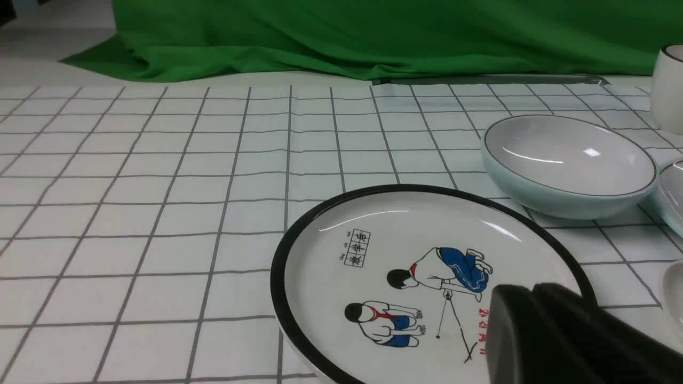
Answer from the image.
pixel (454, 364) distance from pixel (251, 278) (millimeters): 135
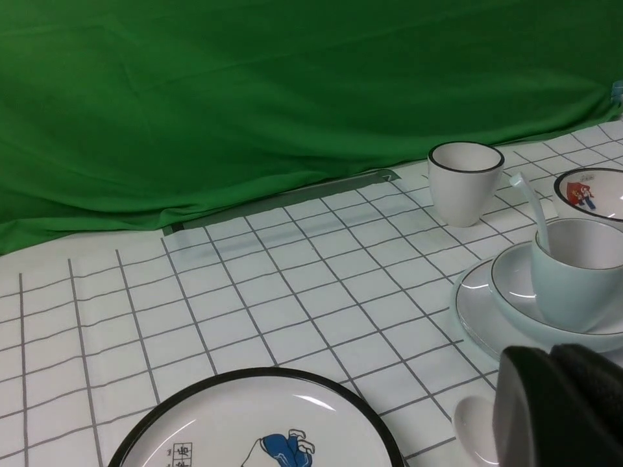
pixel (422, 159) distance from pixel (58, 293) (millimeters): 470
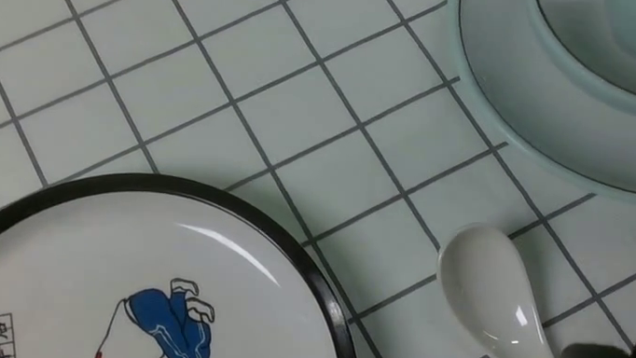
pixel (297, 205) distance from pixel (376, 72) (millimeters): 79
